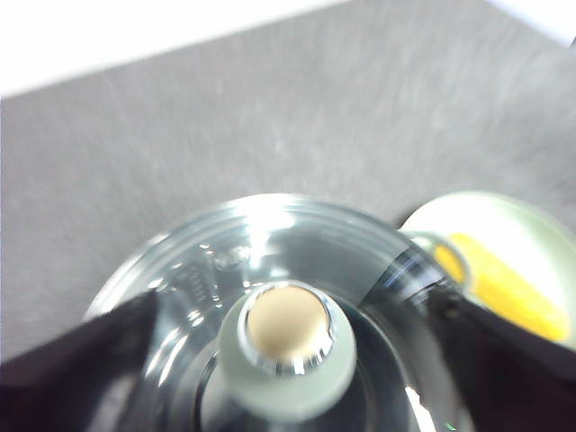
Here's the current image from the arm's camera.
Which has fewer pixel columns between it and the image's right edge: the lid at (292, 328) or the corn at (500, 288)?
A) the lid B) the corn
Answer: B
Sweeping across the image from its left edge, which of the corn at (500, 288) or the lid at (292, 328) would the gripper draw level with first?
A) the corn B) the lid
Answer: B
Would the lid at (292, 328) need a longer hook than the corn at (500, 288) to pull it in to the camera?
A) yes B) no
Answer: B
